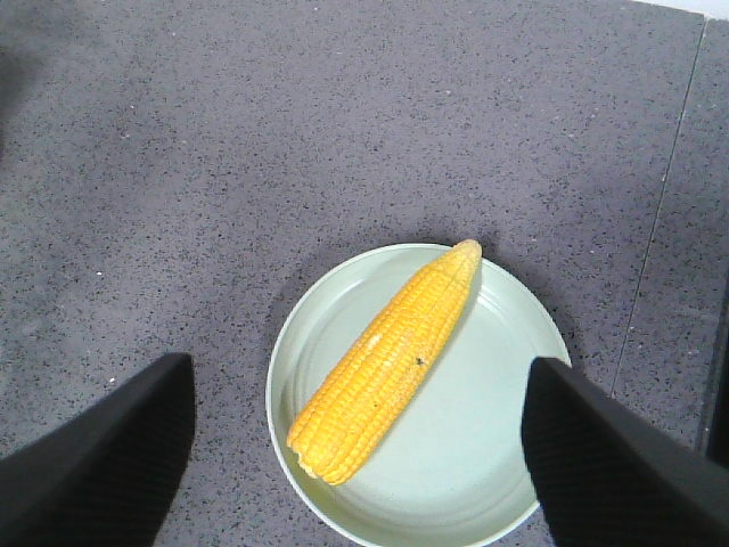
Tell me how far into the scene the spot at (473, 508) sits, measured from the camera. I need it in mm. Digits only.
340

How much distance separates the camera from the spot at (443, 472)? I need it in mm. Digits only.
357

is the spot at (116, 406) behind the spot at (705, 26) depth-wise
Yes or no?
No

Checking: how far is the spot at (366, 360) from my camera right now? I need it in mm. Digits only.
345

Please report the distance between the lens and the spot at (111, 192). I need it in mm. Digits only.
475

